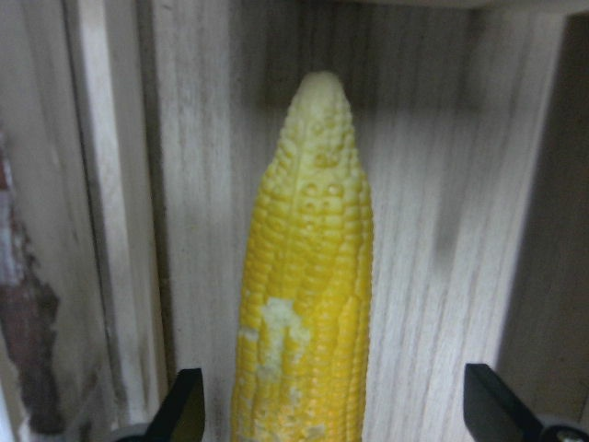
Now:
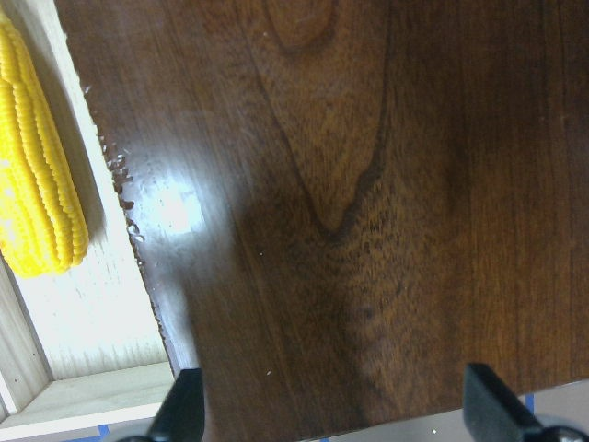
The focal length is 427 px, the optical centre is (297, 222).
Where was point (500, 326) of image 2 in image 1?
out of view
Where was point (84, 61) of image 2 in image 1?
out of view
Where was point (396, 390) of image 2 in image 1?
out of view
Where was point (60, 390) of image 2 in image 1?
out of view
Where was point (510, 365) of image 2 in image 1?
out of view
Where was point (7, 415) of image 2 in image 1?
out of view
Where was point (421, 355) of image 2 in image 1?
out of view
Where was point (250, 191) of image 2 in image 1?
out of view
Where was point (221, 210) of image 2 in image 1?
out of view
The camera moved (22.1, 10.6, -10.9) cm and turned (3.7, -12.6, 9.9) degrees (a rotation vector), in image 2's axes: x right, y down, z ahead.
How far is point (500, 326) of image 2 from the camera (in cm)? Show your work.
In image 1: out of view, so can't triangulate
Depth ≈ 23.2 cm
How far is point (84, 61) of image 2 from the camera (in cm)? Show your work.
In image 1: out of view, so can't triangulate
Depth ≈ 19.0 cm
